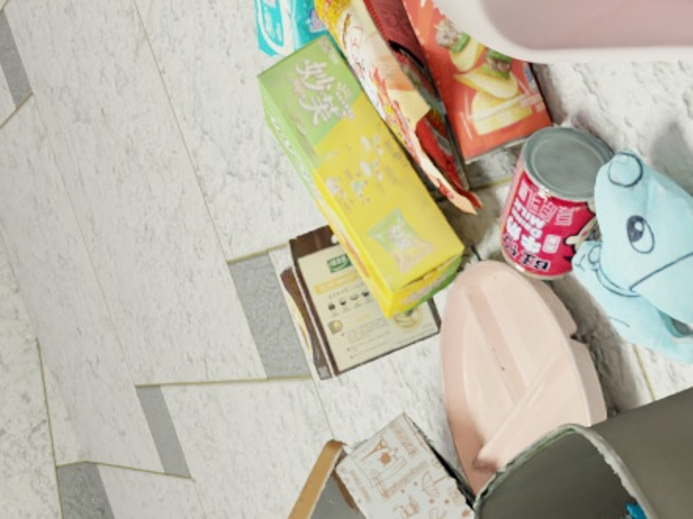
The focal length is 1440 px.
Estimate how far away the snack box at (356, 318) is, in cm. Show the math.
Edges: (325, 226), (380, 358)
True size ≈ 12.6 cm
Size in pixels = sqrt((380 - 325)^2 + (358 - 226)^2) = 143 px
Depth = focal length * true size / size in pixels = 1440 * 12.6 / 143 = 126.9 cm
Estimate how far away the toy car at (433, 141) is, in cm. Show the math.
Edges: (421, 93), (459, 189)
True size ≈ 8.4 cm
Size in pixels = sqrt((459 - 421)^2 + (189 - 93)^2) = 103 px
Depth = focal length * true size / size in pixels = 1440 * 8.4 / 103 = 117.4 cm
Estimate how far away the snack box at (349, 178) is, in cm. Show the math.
Edges: (280, 59), (430, 297)
True size ≈ 23.1 cm
Size in pixels = sqrt((430 - 280)^2 + (297 - 59)^2) = 281 px
Depth = focal length * true size / size in pixels = 1440 * 23.1 / 281 = 118.4 cm
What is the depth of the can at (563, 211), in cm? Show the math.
Edges: (574, 127), (530, 275)
True size ≈ 10.6 cm
Size in pixels = sqrt((574 - 530)^2 + (275 - 127)^2) = 154 px
Depth = focal length * true size / size in pixels = 1440 * 10.6 / 154 = 99.1 cm
